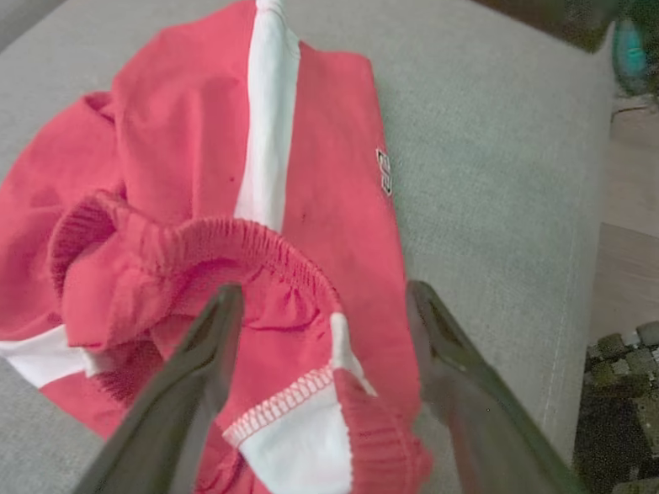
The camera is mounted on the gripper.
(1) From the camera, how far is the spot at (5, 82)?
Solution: roughly 31.8 centimetres
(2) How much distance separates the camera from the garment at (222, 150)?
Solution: roughly 19.4 centimetres
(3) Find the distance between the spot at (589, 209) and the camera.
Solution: roughly 22.9 centimetres
